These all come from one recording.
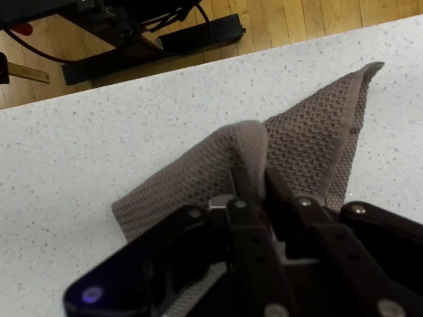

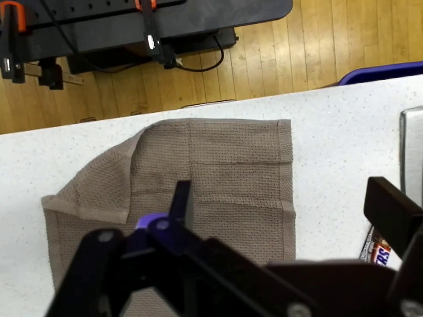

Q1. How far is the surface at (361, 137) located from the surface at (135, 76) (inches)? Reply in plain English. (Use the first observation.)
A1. Somewhere around 38.6 inches.

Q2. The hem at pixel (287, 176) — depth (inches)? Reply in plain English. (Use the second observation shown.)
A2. The hem at pixel (287, 176) sits about 17.5 inches away.

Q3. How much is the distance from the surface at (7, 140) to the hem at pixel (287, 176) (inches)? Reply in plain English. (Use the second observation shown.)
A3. My estimate is 14.9 inches.

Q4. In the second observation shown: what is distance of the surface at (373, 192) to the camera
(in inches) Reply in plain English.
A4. 5.9 inches.

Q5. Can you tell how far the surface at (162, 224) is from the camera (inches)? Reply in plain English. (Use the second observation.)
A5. Its depth is about 4.4 inches.

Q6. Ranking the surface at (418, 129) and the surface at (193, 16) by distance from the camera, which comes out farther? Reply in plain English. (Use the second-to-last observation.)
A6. It's the surface at (193, 16).

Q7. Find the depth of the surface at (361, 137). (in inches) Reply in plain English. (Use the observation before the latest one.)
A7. 10.9 inches.

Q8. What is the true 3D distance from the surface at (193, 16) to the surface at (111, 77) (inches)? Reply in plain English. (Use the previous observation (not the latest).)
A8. Roughly 14.1 inches.

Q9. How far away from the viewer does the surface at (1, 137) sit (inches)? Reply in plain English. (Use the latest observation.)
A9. Roughly 17.0 inches from the viewpoint.

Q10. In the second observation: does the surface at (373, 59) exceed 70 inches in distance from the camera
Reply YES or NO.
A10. NO

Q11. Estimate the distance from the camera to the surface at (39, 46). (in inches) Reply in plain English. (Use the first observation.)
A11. Roughly 44.9 inches.

